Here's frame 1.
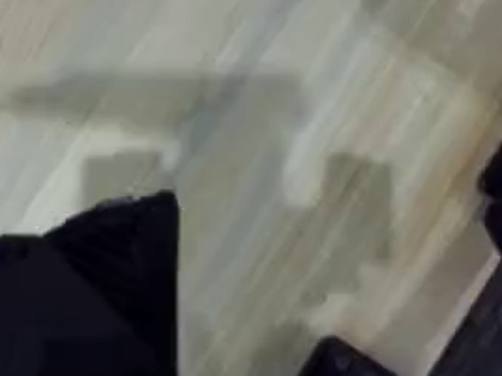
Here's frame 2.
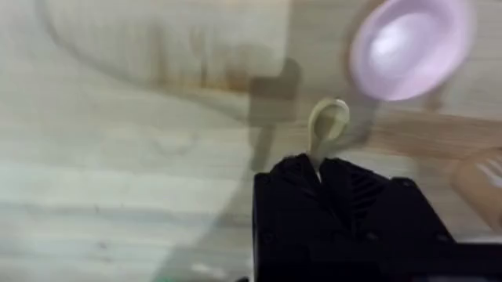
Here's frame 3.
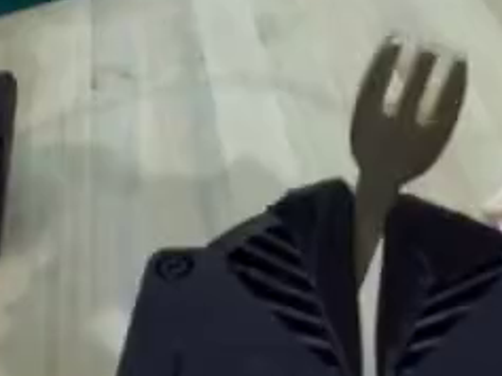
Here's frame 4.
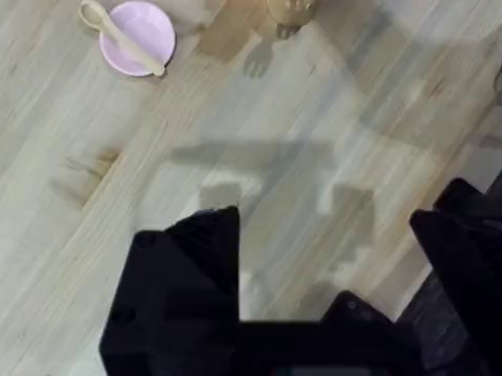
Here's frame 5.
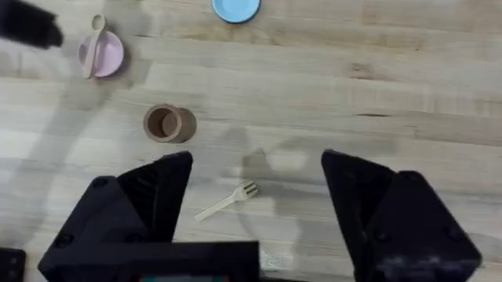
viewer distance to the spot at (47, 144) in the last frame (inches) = 19.2
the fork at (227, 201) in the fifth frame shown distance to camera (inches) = 18.4
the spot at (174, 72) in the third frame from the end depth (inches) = 24.6
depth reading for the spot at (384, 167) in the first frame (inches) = 17.3
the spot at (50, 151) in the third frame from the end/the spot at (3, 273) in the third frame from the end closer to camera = spot at (3, 273) in the third frame from the end
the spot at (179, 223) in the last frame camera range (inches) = 18.6
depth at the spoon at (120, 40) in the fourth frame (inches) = 16.0
